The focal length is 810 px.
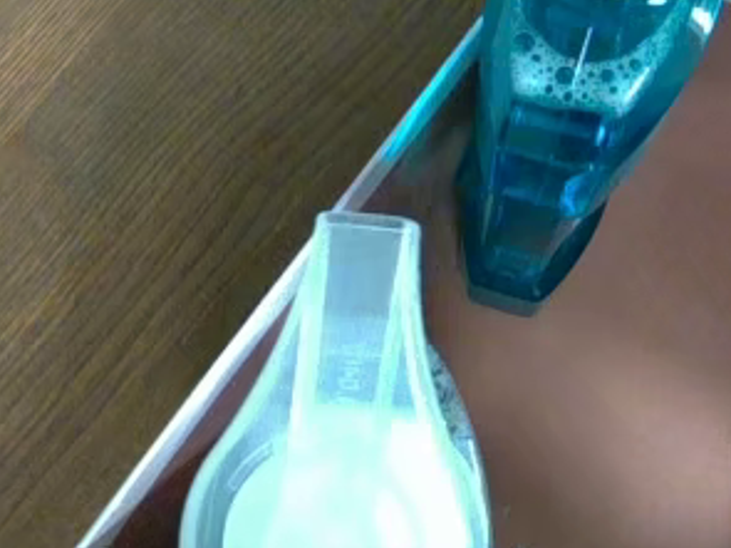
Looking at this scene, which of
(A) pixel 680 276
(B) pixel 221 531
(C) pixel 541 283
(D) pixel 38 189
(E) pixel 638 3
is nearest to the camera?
(B) pixel 221 531

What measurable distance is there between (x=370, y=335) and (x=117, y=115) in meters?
0.232

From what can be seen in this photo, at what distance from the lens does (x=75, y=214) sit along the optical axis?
0.287m

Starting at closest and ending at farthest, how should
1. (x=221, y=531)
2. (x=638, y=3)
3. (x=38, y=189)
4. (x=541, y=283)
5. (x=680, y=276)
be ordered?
(x=221, y=531), (x=638, y=3), (x=541, y=283), (x=680, y=276), (x=38, y=189)

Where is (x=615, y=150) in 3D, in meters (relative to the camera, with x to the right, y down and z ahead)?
(0.043, -0.021, 0.143)

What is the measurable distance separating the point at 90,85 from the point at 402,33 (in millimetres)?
117

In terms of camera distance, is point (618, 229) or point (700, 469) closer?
point (700, 469)

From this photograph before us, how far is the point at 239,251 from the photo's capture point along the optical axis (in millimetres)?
277

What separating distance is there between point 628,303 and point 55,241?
19.7 cm

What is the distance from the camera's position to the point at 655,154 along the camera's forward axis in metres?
0.269

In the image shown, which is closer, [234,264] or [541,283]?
[541,283]

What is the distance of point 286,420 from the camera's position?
0.092 m

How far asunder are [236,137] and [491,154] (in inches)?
5.92

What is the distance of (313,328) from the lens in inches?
3.68

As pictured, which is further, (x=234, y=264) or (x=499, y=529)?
(x=234, y=264)

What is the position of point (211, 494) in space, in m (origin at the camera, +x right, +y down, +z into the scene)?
(-0.018, 0.026, 0.092)

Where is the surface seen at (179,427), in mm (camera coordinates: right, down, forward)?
(-40, 33, 171)

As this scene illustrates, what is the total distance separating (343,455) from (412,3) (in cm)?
23.6

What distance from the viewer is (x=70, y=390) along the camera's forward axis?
0.270 meters

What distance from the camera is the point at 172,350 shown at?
0.886 feet

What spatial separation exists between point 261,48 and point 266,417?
229mm

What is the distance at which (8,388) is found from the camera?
272 millimetres

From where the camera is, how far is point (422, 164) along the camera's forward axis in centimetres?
21.1
